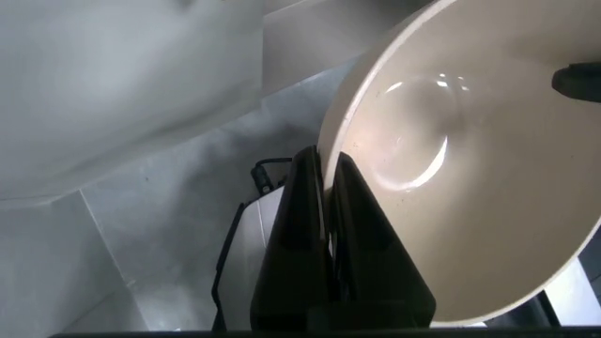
nearer of point (x=7, y=176) and point (x=424, y=193): Point (x=424, y=193)
point (x=538, y=162) z distance from camera: 7.1 inches
range to point (x=517, y=290): 6.6 inches
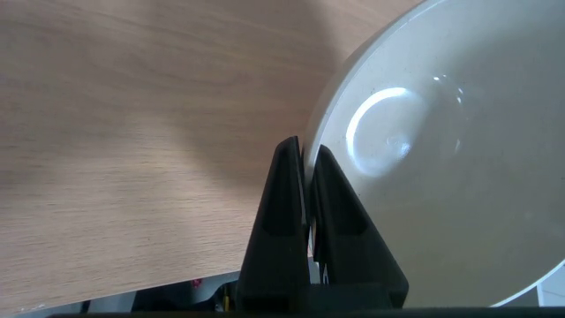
nearer of point (x=506, y=49) and point (x=140, y=137): Point (x=140, y=137)
point (x=462, y=121) z distance from camera: 6.9 inches
range to point (x=5, y=69): 3.8 inches
